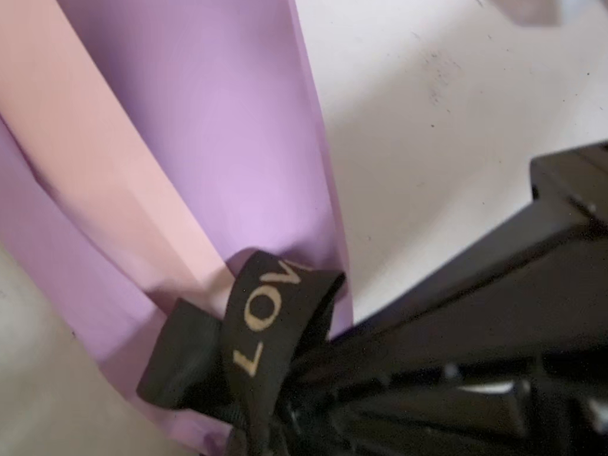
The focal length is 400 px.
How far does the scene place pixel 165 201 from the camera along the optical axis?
9.5 cm

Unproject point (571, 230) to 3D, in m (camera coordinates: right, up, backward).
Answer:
(0.050, 0.000, -0.082)

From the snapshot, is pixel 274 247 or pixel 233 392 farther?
pixel 274 247

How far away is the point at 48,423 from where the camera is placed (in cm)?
13.7

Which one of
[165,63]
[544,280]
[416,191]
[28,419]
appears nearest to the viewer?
[544,280]

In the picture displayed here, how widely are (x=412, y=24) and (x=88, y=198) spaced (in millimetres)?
296

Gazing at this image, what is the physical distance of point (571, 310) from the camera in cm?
6.8

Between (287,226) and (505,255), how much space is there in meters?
0.053

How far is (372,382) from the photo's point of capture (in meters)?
0.089

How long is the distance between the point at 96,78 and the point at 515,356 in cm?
10.1

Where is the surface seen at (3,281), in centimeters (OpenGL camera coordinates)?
(-12.3, -2.0, -14.7)

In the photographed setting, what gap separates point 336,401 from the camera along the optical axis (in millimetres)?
94

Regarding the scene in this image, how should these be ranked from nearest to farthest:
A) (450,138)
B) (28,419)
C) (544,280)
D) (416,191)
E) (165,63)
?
(544,280) < (165,63) < (28,419) < (416,191) < (450,138)

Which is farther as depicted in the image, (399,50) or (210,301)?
(399,50)

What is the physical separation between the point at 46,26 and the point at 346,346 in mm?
100

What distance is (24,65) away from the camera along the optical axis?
0.092 meters

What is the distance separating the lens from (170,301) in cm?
10.6

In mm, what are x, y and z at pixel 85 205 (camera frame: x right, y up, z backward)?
(-58, 6, -99)

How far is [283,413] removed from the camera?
0.096 m

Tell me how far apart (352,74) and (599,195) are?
20.7 centimetres

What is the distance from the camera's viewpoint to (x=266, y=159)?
0.108m

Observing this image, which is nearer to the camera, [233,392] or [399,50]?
[233,392]

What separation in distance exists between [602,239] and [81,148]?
0.114 metres
